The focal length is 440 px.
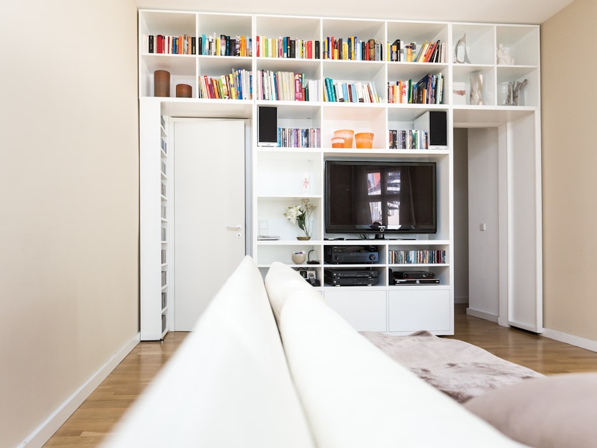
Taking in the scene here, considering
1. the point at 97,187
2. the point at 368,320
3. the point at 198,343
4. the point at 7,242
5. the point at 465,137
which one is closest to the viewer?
the point at 198,343

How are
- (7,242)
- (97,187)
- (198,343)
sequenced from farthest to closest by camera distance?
(97,187)
(7,242)
(198,343)

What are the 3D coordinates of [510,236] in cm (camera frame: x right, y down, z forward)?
(225, 13, 465)

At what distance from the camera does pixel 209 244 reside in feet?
15.0

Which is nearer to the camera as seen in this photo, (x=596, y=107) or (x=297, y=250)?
(x=596, y=107)

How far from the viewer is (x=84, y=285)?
262 centimetres

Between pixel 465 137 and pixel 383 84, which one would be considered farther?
pixel 465 137

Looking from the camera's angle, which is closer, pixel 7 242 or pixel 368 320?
pixel 7 242

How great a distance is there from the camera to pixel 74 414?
2.42 m

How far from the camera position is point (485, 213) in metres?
5.12

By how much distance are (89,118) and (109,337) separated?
1.51 meters

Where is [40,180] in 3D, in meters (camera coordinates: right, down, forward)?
(-1.22, -0.21, 2.08)

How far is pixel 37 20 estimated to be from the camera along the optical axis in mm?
2101

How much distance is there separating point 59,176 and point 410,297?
3194 millimetres

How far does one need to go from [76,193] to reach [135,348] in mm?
1771

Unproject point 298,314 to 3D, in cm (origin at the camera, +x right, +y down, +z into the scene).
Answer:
(0, 18, 86)

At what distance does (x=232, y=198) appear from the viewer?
4621mm

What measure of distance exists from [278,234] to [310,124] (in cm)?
122

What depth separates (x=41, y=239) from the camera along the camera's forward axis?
2.08 m

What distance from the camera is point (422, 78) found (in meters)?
4.56

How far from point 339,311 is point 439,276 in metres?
1.18

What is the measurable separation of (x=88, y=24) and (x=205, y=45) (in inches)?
59.1

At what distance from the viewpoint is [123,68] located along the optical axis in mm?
3594
